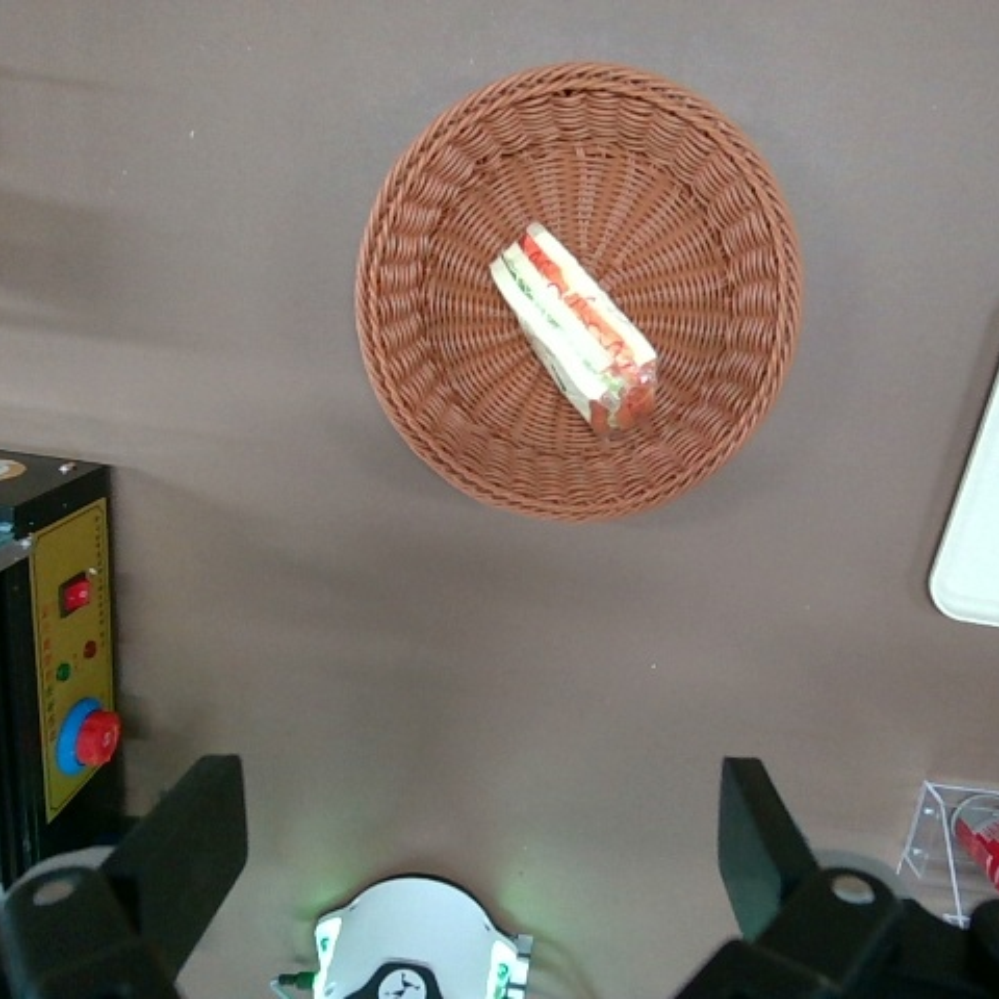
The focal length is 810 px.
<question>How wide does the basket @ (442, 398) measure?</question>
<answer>291 millimeters</answer>
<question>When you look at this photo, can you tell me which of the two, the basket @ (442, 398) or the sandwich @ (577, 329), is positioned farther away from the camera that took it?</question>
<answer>Farther: the basket</answer>
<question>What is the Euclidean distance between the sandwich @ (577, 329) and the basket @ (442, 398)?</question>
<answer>Roughly 138 millimeters.</answer>
